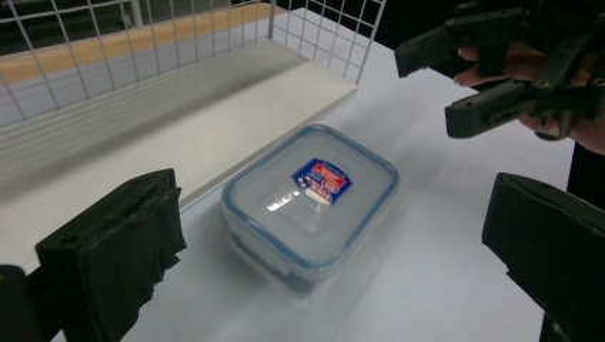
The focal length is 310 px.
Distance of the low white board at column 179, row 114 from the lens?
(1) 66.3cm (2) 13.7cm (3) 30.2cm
3
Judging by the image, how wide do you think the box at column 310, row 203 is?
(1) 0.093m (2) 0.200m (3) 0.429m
1
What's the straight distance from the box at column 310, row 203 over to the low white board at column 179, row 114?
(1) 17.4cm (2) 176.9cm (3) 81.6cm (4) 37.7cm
1
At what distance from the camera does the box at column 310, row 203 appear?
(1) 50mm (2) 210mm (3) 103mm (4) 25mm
2
